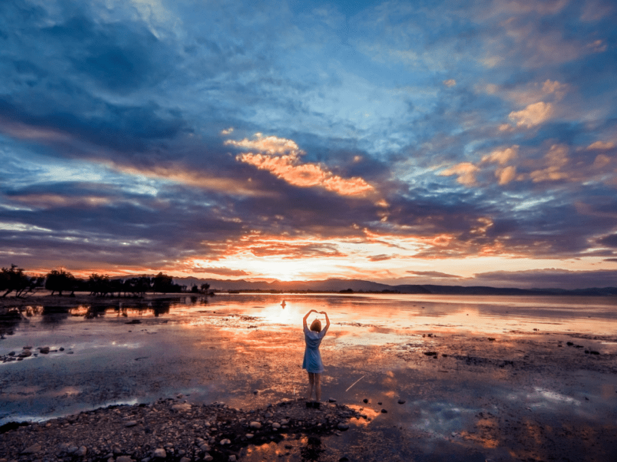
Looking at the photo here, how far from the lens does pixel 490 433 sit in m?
10.5

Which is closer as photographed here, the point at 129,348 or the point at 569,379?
the point at 569,379

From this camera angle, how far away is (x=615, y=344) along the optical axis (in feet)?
91.8

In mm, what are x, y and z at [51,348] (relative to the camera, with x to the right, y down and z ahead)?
(-17642, 8174, 23208)

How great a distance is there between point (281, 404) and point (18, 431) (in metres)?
7.93

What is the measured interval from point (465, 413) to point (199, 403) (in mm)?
9954

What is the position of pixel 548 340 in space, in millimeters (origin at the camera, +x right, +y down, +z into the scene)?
(22034, 10125, 30271)

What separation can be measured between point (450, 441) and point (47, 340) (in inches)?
1175

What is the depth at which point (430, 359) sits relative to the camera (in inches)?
844

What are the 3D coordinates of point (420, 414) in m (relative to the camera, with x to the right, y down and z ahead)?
(4.10, 6.71, 12.06)

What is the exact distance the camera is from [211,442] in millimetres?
9407

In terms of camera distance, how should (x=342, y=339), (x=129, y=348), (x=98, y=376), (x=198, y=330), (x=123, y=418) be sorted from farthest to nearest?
(x=198, y=330), (x=342, y=339), (x=129, y=348), (x=98, y=376), (x=123, y=418)

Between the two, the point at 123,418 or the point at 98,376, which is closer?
the point at 123,418

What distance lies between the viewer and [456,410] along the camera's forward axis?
12529 mm

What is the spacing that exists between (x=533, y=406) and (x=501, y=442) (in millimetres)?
4447

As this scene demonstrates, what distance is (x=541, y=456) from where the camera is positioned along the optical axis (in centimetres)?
918

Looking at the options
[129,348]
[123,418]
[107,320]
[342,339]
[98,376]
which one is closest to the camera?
[123,418]

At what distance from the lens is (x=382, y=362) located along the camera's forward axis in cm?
2038

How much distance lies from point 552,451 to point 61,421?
14.8m

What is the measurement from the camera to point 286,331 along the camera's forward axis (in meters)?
35.2

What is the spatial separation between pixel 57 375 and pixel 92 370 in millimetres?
1483

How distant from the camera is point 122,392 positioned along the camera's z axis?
14128 mm

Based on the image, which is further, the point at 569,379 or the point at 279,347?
the point at 279,347
